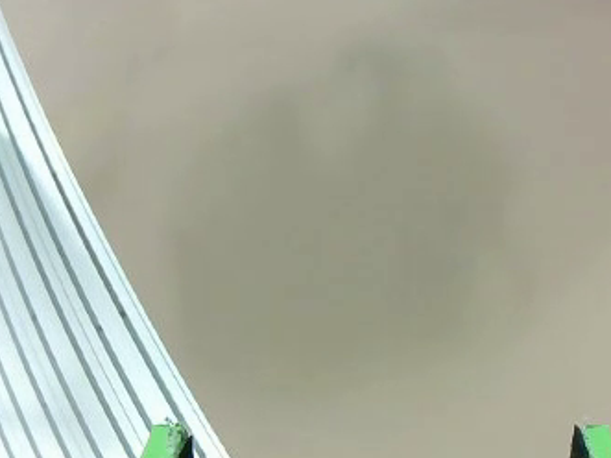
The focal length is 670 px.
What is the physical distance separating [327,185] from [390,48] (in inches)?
5.66

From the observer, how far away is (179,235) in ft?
1.71

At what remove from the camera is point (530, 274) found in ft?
1.51

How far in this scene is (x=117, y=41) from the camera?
62.5 cm

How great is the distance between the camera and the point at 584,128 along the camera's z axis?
0.50 metres

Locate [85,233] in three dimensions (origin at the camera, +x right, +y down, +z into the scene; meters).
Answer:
(-0.244, 0.003, 0.715)

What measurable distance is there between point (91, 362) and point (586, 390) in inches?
18.53

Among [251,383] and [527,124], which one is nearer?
[251,383]

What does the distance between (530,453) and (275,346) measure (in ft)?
0.63

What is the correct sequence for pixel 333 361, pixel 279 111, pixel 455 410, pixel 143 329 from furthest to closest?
pixel 143 329 → pixel 279 111 → pixel 333 361 → pixel 455 410

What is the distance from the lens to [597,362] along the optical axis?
1.399 feet

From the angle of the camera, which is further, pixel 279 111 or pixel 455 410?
pixel 279 111

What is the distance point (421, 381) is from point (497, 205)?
0.477 feet

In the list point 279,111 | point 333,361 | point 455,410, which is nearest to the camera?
point 455,410

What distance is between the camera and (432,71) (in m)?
0.55

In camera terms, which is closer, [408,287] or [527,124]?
[408,287]

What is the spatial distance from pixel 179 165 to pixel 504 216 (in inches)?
10.43

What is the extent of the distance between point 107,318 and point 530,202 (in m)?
0.43

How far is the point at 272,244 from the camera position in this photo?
1.653ft

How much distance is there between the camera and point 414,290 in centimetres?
47.0

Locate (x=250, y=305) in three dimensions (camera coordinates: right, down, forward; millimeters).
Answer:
(-41, 56, 486)

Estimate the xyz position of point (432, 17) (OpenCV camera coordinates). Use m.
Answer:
(0.112, -0.192, 0.574)

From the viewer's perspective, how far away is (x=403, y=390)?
0.44 meters
